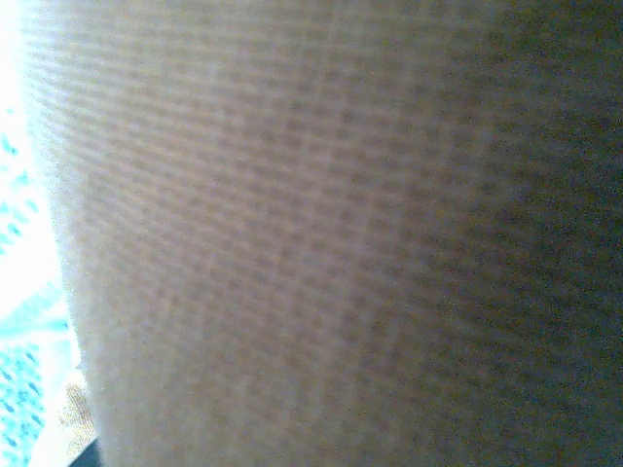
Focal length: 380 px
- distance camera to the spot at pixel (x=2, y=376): 71.6 cm.
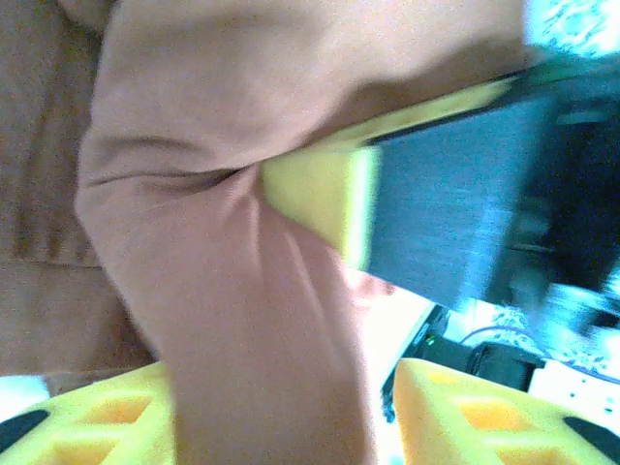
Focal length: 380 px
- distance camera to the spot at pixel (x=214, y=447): 7.1 cm.
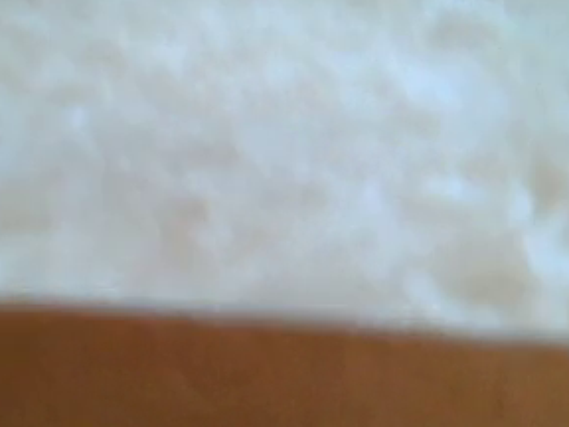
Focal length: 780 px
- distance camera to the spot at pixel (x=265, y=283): 27.5 cm.
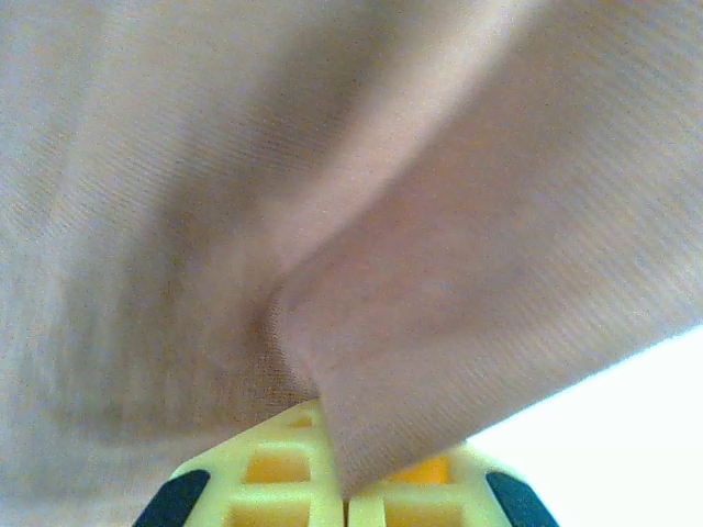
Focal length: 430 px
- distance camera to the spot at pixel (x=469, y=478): 6.2 cm.
